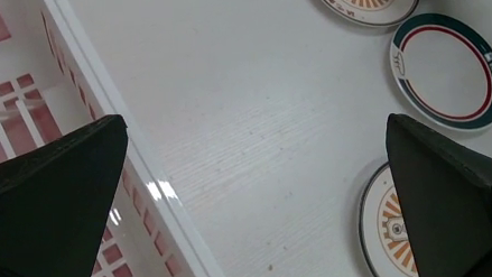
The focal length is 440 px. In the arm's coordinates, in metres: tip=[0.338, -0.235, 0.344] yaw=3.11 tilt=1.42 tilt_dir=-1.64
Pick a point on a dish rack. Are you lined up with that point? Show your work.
Dish rack: pixel (9, 75)
Going straight down, the gripper lands at: (198, 226)
Offset right in the picture ≈ -0.193 m
Offset up in the picture ≈ 0.163 m
Picture right, in the arm's axes = (cos(yaw), sin(yaw)) = (cos(3.11), sin(3.11)) = (-1.000, 0.032)
Picture up, in the arm's axes = (-sin(yaw), cos(yaw)) = (-0.032, -1.000)
Move = offset right × picture right + offset up × picture up = -0.193 × (-1.000, 0.032) + 0.163 × (-0.032, -1.000) = (0.188, -0.169) m
Goal = tip + move = (0.338, -0.235) + (0.188, -0.169) = (0.526, -0.404) m
Length of the move = √(0.188² + (-0.169)²) = 0.253 m
Lined up (within 0.02 m)? 0.253 ≥ 0.02, so no
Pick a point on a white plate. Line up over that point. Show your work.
White plate: pixel (382, 231)
Going straight down, the gripper lands at: (198, 226)
Offset right in the picture ≈ 0.212 m
Offset up in the picture ≈ 0.030 m
Picture right, in the arm's axes = (cos(yaw), sin(yaw)) = (cos(3.11), sin(3.11)) = (-1.000, 0.032)
Picture up, in the arm's axes = (-sin(yaw), cos(yaw)) = (-0.032, -1.000)
Move = offset right × picture right + offset up × picture up = 0.212 × (-1.000, 0.032) + 0.030 × (-0.032, -1.000) = (-0.213, -0.023) m
Goal = tip + move = (0.338, -0.235) + (-0.213, -0.023) = (0.125, -0.258) m
Length of the move = √((-0.213)² + (-0.023)²) = 0.214 m
Lined up before the move (within 0.02 m)? 0.214 ≥ 0.02, so no
